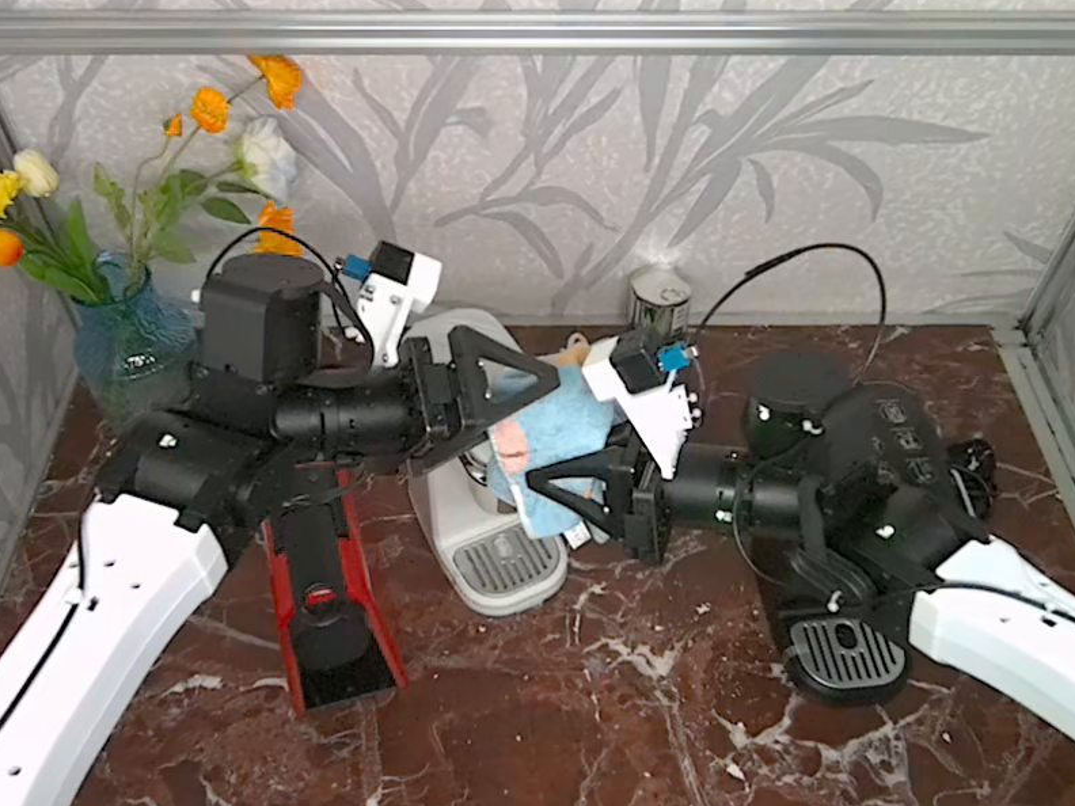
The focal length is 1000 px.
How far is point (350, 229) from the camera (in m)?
1.175
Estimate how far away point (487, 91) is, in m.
1.038
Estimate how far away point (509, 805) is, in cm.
86.8
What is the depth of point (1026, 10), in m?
0.970
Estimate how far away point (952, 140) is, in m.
1.087
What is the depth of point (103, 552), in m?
0.489
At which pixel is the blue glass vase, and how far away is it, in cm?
(121, 341), 105.1 cm
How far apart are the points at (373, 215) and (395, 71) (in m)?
0.189
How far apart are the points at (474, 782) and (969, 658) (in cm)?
48.4
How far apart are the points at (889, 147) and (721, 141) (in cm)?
18.7
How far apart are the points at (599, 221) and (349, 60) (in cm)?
33.5
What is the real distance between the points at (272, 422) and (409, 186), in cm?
62.8
